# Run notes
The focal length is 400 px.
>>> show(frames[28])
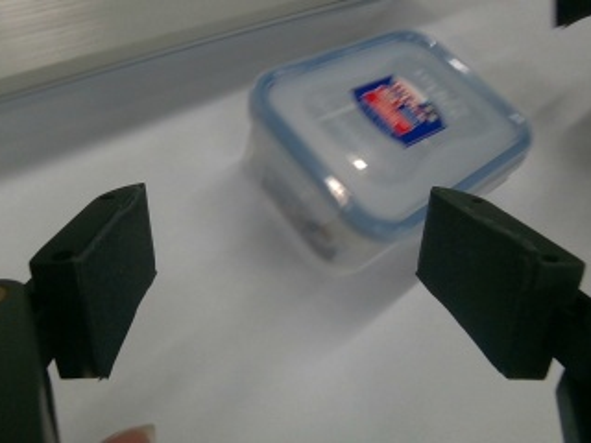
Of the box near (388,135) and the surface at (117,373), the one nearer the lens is the surface at (117,373).
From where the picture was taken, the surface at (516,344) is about 7.9 cm away.
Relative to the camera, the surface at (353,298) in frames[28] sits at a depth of 18.5 cm.
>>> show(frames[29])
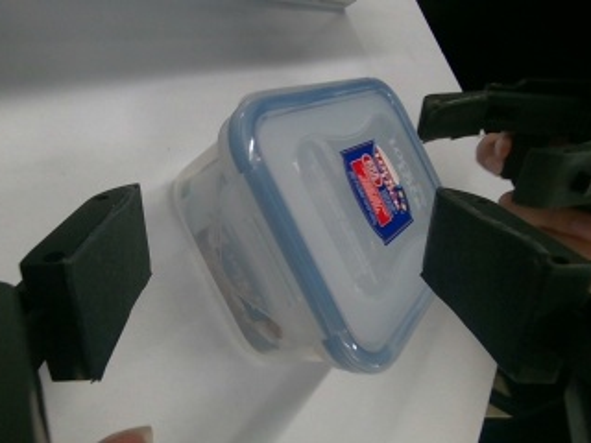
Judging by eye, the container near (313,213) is 12.1 cm from the camera.
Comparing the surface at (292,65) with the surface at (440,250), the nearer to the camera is the surface at (440,250).
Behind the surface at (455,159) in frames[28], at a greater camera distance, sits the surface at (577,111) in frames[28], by 15.5 cm.
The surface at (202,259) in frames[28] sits 17.3 cm from the camera.
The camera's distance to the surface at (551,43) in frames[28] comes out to 38.1 cm.
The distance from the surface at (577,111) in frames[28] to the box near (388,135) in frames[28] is 24.7 cm.
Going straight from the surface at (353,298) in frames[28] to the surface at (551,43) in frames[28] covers 34.4 cm.
